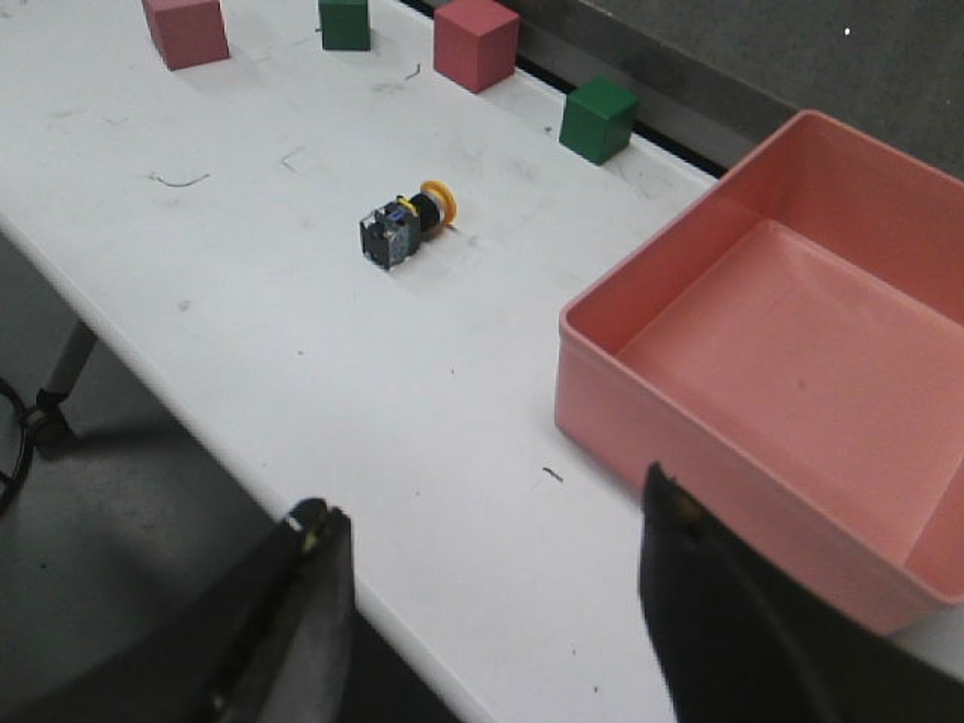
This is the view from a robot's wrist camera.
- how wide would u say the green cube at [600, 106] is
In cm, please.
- Roughly 6.4 centimetres.
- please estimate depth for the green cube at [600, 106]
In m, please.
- Roughly 0.648 metres.
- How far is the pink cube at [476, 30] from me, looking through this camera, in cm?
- Roughly 69.0 centimetres.
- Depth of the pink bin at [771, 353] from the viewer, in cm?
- Roughly 54.5 centimetres.
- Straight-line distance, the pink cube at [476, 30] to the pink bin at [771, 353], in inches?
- Roughly 15.5 inches.
